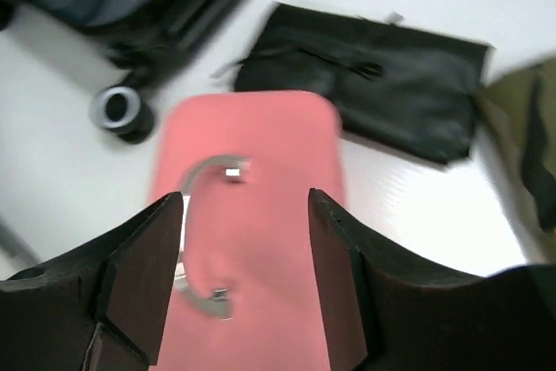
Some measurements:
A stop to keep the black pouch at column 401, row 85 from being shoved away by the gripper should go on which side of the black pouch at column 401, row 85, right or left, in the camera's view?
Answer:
right
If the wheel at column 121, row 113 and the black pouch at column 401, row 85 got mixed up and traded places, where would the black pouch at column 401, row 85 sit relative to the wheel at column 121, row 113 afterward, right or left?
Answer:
left
